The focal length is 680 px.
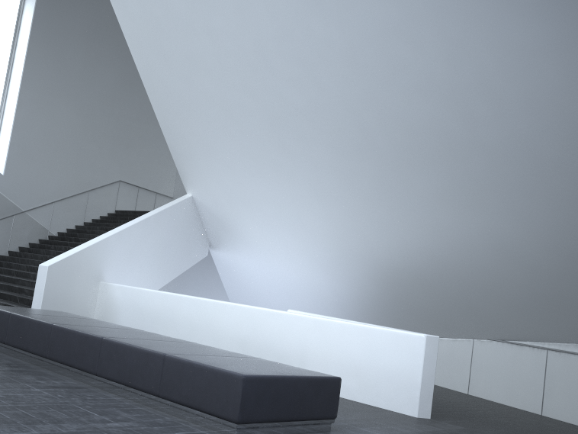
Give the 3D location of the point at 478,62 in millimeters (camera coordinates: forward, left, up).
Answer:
(8711, -2392, 1950)

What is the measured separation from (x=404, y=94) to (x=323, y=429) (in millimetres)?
5164

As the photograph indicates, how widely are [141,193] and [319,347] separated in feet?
54.9

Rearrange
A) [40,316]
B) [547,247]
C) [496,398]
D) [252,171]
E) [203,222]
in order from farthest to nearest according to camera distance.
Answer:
[203,222], [252,171], [496,398], [547,247], [40,316]

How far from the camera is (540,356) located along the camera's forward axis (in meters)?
11.8

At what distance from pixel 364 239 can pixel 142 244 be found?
5.62 metres

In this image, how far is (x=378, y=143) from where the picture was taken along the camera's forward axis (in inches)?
442

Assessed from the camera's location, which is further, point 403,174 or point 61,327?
point 403,174

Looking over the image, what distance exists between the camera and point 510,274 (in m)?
11.1

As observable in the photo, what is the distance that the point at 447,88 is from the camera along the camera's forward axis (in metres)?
9.35

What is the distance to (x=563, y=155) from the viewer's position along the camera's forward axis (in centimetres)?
878

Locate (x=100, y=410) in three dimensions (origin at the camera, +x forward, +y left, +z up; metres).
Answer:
(6.35, 1.80, -1.84)

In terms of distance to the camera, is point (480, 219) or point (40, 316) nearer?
point (40, 316)

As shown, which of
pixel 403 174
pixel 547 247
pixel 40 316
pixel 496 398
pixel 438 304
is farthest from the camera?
pixel 438 304

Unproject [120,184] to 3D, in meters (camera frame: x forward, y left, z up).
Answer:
(24.49, 6.17, 1.18)

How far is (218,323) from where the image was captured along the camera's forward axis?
38.9ft

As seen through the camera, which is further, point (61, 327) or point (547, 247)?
point (547, 247)

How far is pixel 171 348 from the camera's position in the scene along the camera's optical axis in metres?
7.45

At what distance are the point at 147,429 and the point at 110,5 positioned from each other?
2034 cm

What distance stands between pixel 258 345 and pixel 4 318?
401 centimetres

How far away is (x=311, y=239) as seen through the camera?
1519 centimetres

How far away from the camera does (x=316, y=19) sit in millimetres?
10223

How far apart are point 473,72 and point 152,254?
10.0 meters
